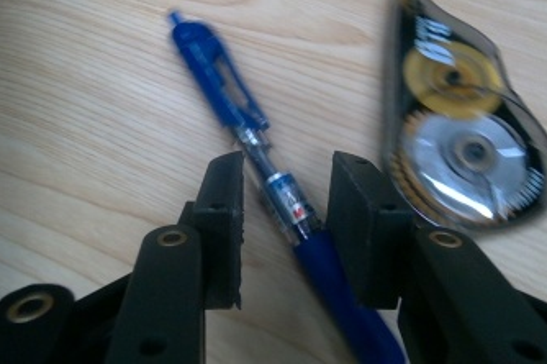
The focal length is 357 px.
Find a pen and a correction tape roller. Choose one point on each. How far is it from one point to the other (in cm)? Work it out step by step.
Pen: pixel (266, 167), depth ~ 11.4 cm
Correction tape roller: pixel (465, 125), depth ~ 10.8 cm
Difference across the image ~ 6.2 cm
Depth difference = 11.4 - 10.8 = 0.6 cm
Distance = sqrt(difference across the image**2 + depth difference**2) = sqrt(6.2**2 + 0.6**2) = 6.2 cm
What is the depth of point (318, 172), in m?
0.117
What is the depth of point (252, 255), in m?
0.107
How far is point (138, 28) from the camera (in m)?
0.137
